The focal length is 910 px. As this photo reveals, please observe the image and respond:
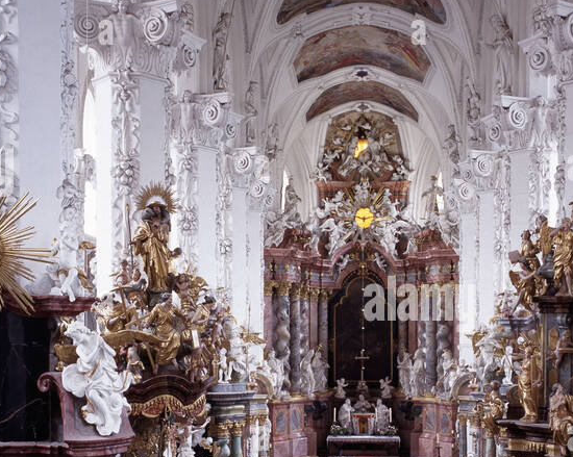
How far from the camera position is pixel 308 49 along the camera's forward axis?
37.4m

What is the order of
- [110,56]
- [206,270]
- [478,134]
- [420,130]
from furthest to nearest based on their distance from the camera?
[420,130] > [478,134] > [206,270] > [110,56]

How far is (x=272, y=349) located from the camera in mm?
36934

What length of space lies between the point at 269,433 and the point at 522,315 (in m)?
14.6

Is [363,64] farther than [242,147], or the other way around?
[363,64]

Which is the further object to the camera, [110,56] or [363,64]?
[363,64]

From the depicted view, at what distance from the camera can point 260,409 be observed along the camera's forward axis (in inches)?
952

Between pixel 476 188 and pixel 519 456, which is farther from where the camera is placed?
pixel 476 188

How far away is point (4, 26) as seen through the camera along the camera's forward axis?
10462mm

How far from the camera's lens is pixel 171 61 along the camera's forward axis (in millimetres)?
17574

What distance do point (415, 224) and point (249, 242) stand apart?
28.8ft

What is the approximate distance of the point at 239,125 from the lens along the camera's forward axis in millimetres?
31121

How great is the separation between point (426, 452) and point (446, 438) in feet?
7.84

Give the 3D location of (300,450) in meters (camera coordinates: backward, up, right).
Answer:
(-35.26, -8.69, 0.52)

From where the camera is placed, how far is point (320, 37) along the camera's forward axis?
3663 cm

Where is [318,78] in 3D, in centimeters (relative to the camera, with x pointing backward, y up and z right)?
(-4029, 631, 147)

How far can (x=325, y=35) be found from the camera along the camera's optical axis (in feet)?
120

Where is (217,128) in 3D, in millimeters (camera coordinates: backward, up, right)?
(-24610, 2513, -1705)

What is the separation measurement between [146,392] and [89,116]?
9142mm

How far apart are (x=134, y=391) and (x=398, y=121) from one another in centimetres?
3330

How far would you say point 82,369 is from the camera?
9.18m

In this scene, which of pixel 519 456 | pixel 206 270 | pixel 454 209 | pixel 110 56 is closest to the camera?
pixel 519 456

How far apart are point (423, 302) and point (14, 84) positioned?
29.0 metres
